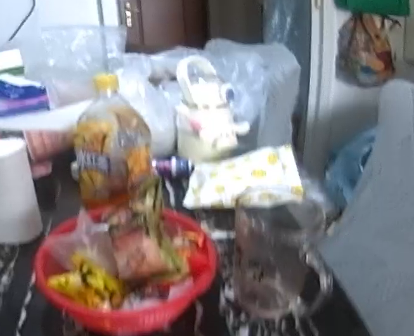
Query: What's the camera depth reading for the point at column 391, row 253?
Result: 60.4 cm
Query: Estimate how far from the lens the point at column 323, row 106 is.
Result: 212.4 cm
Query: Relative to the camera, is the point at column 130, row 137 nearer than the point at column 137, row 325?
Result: nope
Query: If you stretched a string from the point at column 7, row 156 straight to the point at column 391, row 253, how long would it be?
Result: 59.9 cm
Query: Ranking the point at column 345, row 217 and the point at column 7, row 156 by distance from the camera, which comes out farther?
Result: the point at column 345, row 217
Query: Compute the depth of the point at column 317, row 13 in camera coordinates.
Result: 191.7 cm
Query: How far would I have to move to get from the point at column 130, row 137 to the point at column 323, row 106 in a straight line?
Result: 184.8 cm
